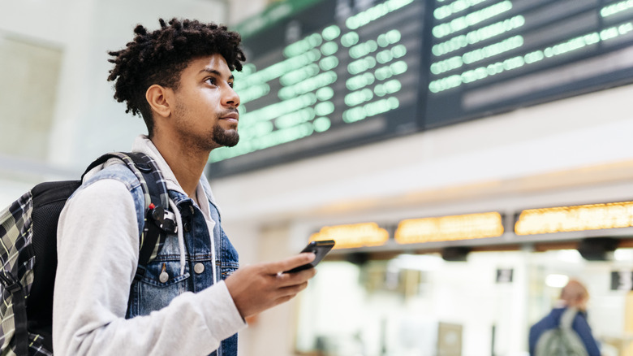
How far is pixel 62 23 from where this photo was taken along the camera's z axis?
6.24m

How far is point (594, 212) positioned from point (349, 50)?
7.73 feet

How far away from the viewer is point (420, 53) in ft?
16.4

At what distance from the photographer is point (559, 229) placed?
4.79 m

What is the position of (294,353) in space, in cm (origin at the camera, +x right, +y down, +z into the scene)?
(-25, 193, 721)

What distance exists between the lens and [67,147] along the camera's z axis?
6.27 meters

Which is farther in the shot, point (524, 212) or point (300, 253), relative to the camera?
point (524, 212)

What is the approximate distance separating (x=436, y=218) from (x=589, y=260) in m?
1.36

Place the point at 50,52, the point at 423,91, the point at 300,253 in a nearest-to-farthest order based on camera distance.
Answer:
the point at 300,253 → the point at 423,91 → the point at 50,52

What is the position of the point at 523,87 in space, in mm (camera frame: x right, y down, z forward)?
(1348, -588, 4270)

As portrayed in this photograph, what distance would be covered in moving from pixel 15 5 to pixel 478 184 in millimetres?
4404

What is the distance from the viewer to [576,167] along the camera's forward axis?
404cm

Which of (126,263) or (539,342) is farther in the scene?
(539,342)

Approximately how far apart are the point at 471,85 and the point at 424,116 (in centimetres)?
47

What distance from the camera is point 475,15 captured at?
459cm

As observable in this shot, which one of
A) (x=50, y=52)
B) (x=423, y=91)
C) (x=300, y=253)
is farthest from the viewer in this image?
(x=50, y=52)

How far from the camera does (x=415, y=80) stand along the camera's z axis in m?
4.99

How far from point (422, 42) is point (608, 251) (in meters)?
2.01

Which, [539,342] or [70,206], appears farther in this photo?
[539,342]

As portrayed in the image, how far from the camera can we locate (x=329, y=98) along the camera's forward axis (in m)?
5.77

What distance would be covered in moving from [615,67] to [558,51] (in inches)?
14.8

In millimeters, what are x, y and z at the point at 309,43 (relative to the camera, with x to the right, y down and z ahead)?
(-64, -1241, 6070)

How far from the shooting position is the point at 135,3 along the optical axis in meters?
6.65
